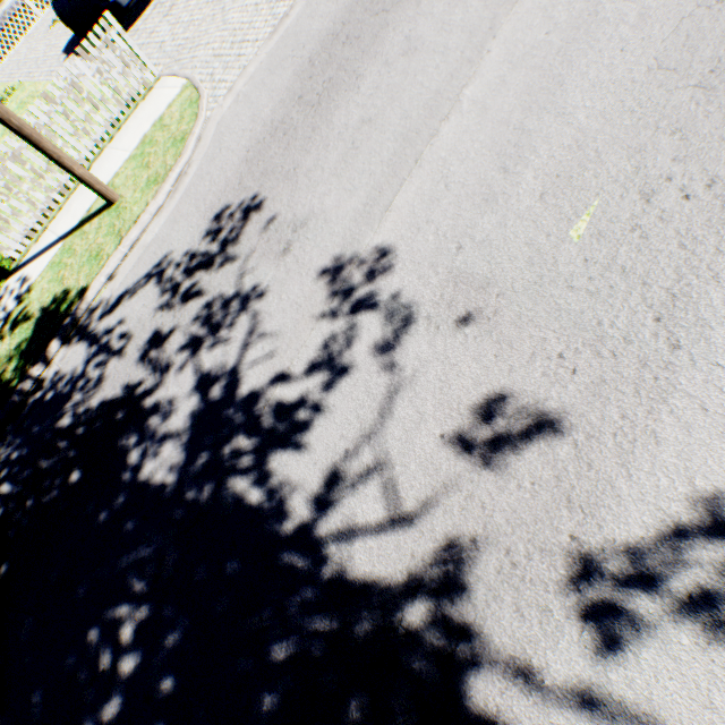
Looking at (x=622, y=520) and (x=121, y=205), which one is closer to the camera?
(x=622, y=520)

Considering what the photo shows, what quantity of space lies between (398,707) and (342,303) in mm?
3417

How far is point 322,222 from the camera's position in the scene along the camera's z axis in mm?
4570

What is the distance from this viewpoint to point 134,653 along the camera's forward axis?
3457 millimetres

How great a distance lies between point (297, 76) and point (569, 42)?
414 centimetres

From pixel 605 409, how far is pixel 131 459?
4.97m

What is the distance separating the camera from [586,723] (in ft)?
7.06

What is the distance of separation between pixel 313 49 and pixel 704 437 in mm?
7625

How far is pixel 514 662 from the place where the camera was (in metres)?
2.37

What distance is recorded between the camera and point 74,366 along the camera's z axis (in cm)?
564

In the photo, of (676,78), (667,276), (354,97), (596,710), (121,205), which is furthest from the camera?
(121,205)

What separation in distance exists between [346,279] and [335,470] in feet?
6.81

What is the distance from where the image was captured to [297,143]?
17.7 feet

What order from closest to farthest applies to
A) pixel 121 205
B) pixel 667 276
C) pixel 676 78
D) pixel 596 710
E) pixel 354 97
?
pixel 596 710
pixel 667 276
pixel 676 78
pixel 354 97
pixel 121 205

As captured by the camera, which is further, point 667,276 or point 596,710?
point 667,276

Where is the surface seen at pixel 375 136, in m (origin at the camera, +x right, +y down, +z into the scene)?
(0.17, -2.96, 4.75)

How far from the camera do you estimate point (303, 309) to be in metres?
4.18

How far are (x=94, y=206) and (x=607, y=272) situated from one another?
875cm

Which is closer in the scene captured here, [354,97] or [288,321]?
[288,321]

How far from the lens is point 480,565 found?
263cm

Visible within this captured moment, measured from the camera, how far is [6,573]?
179 inches

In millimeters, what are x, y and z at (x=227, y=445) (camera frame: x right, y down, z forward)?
(-1459, 897, 3906)

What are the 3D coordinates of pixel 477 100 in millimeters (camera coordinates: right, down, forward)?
(1355, -3092, 4273)
